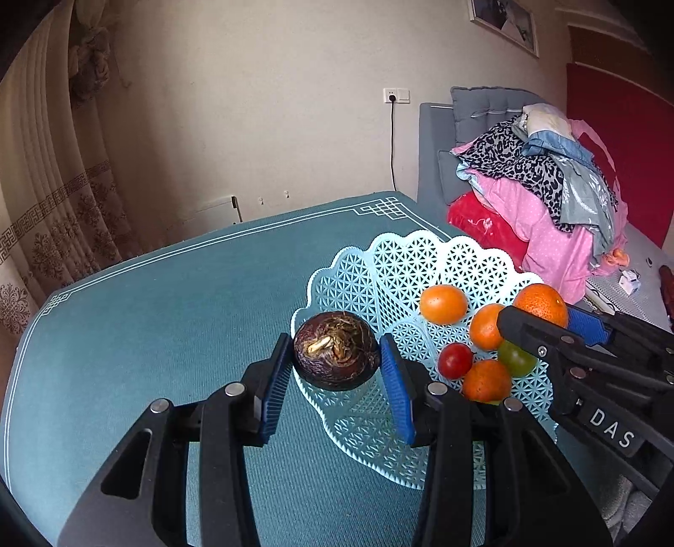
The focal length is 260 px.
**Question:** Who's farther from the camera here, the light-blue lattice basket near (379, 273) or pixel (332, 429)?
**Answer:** The light-blue lattice basket near (379, 273)

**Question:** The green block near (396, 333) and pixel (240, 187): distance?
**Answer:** This photo doesn't show any green block.

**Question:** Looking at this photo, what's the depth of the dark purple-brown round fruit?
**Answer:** 10.5cm

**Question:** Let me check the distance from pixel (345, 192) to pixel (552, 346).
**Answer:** 145.4cm

